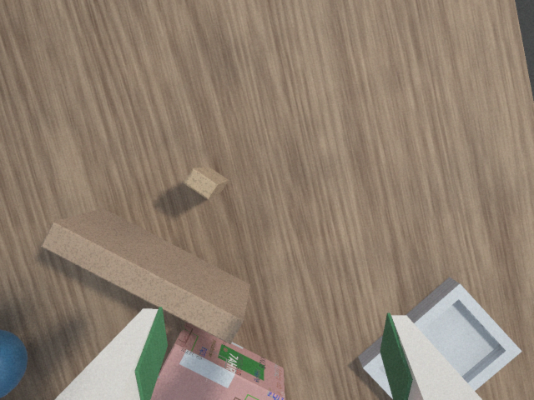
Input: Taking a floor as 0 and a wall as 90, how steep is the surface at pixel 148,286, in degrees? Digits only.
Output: 0
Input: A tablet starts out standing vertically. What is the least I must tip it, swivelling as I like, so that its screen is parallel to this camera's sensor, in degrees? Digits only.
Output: 85
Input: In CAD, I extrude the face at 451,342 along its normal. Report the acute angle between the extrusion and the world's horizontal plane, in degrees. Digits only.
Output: 90
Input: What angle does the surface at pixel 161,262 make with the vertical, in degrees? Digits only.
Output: 0
